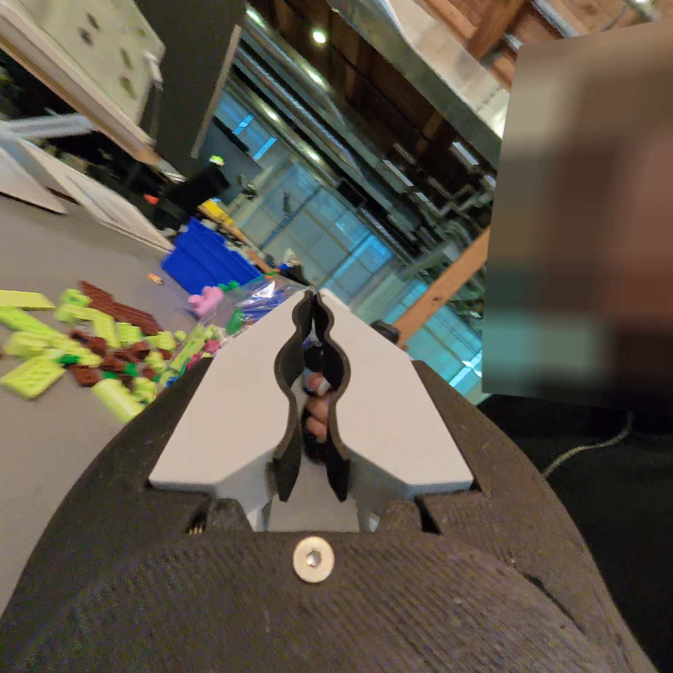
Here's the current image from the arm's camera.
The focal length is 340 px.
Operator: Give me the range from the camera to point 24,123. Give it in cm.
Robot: 37.4 centimeters, roughly.
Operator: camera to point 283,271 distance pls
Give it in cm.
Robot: Maybe 188.3 centimeters.
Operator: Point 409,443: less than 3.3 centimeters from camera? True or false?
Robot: False.
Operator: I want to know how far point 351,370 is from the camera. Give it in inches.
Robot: That's 3.6 inches.
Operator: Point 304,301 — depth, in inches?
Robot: Its depth is about 4.8 inches.
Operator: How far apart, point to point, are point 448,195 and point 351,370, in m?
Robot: Close to 4.887 meters.
